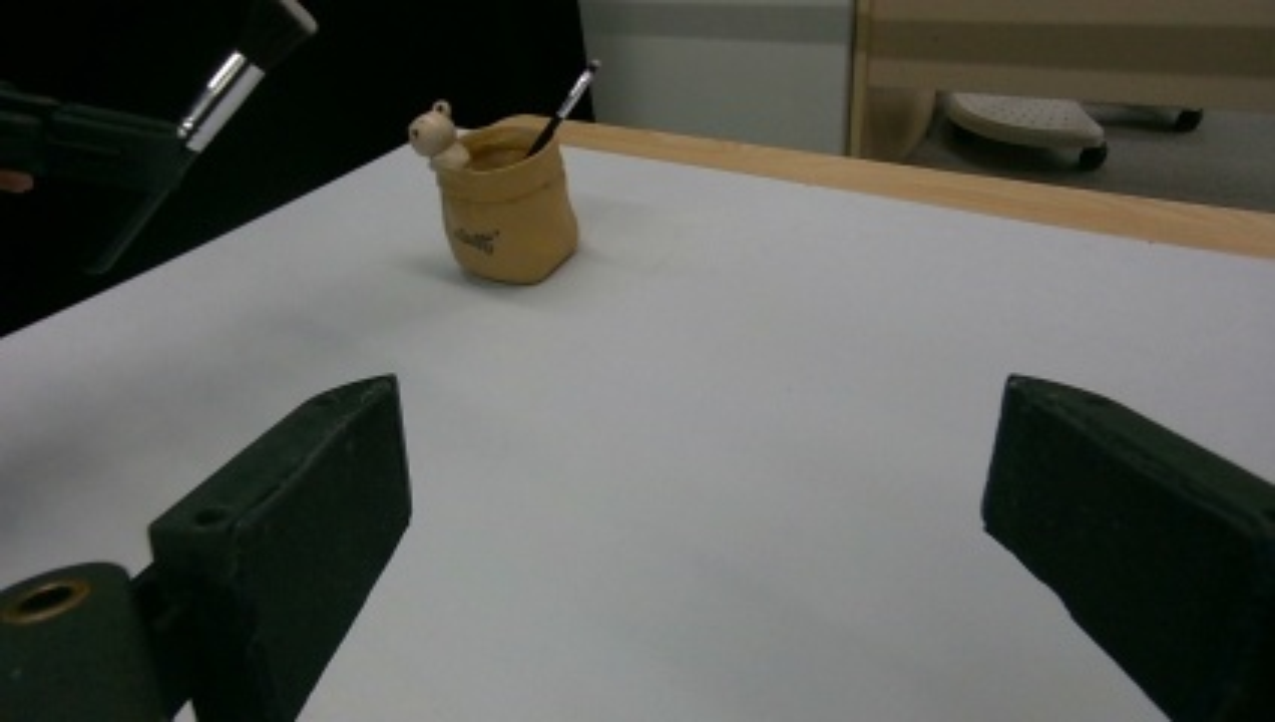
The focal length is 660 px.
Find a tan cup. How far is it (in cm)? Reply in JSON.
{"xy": [512, 227], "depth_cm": 38.3}
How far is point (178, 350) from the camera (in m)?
0.407
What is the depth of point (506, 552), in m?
0.257
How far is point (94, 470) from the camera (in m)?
0.328
